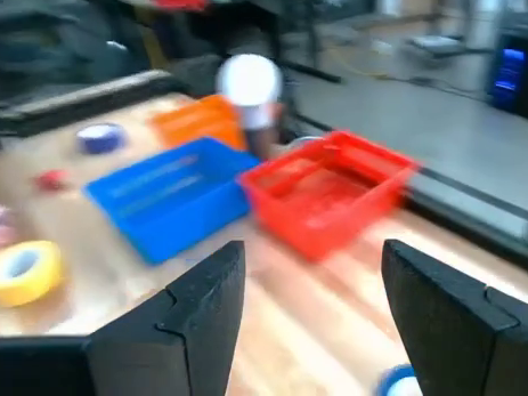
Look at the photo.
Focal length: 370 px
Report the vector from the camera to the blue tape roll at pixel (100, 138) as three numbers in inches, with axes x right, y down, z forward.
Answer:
(-10.8, -3.1, 21.7)
